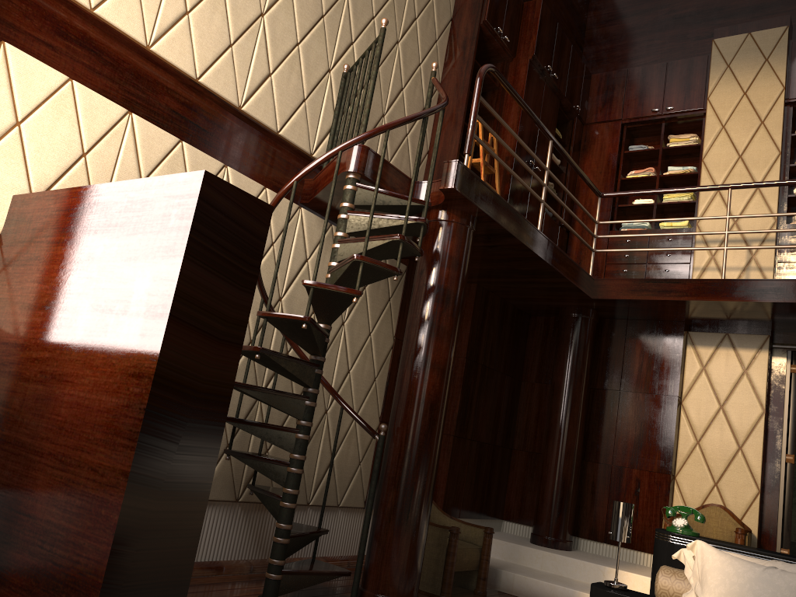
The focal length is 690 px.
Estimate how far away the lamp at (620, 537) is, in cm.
327.0
